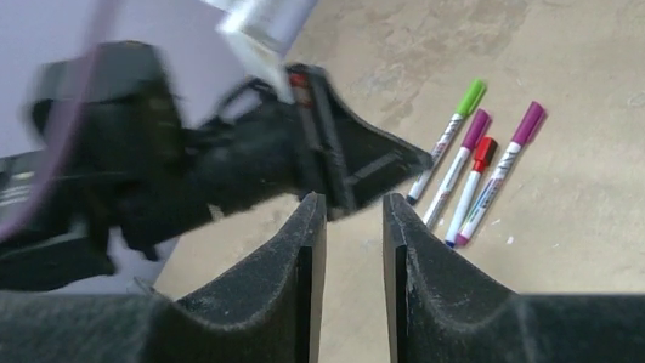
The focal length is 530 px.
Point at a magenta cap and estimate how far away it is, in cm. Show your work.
Location: (480, 123)
Opposite edges: (467, 148), (486, 112)
Size in the image = sqrt((486 - 467)^2 + (148 - 112)^2) = 41 px
Physical size: about 3.9 cm
Depth = focal length * physical size / size in the image = 530 * 3.9 / 41 = 50.4 cm
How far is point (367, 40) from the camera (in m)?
0.69
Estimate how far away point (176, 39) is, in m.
0.74
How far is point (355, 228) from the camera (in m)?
0.54
